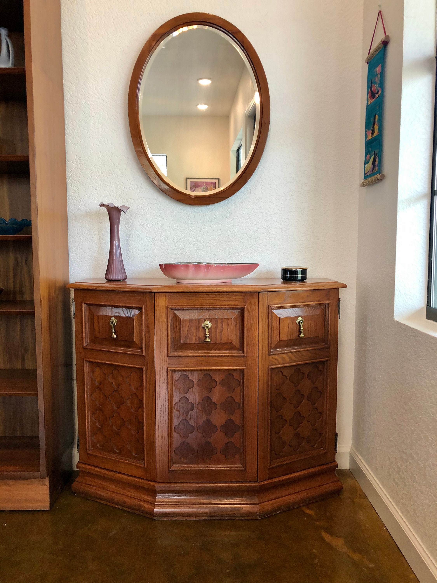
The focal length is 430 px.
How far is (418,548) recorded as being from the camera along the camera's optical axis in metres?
1.49

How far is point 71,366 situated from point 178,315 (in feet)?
2.65

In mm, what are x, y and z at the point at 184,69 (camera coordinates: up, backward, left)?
(1105, -2115, 170)

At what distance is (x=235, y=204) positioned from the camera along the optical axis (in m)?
2.22

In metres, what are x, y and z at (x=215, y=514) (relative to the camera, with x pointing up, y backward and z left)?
(-0.95, -1.82, 0.01)

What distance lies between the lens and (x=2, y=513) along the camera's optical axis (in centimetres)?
189

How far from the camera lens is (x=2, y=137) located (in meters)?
2.14

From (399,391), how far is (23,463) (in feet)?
5.54

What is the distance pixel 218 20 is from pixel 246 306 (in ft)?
4.67

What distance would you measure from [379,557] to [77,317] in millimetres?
1562

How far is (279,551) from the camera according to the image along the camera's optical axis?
1628 millimetres

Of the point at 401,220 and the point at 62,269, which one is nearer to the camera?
the point at 401,220

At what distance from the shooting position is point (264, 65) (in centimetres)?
215

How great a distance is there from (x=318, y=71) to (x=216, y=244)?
1.02 meters

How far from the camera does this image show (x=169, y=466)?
1847mm

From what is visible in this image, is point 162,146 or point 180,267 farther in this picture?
point 162,146

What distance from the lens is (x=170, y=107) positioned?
2139 mm

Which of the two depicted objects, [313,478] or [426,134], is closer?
[426,134]

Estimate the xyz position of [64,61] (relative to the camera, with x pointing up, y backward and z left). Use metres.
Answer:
(1.15, -2.13, 0.77)

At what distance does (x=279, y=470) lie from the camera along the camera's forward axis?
190 cm

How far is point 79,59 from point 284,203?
4.12ft
